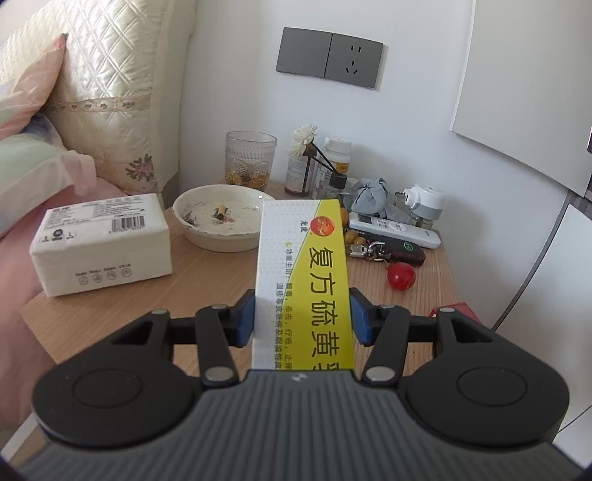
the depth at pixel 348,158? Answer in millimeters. Its depth is about 434 mm.
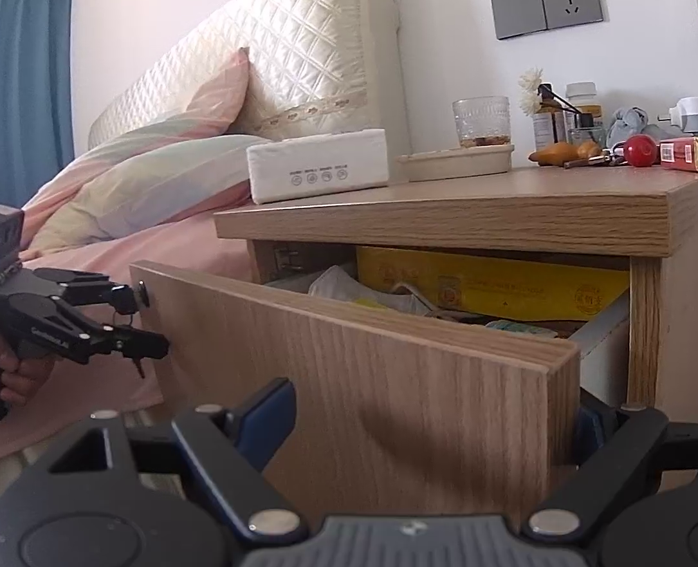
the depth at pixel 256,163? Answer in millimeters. Its depth is about 460 mm.
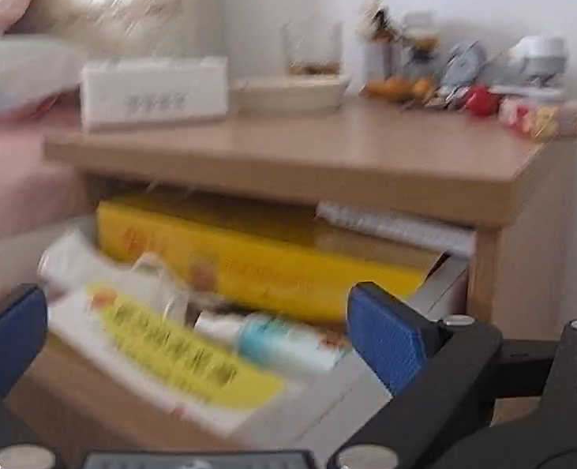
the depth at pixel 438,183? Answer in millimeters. Its depth is about 308 mm.
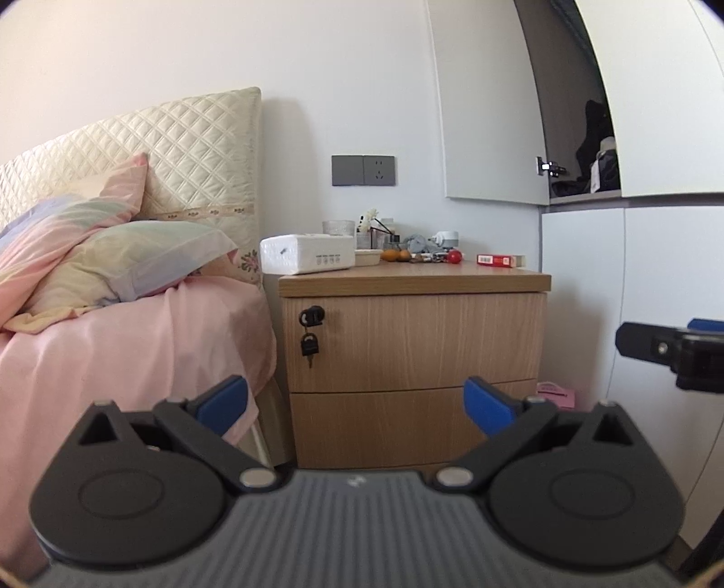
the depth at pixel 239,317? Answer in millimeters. Its depth is about 522 mm.
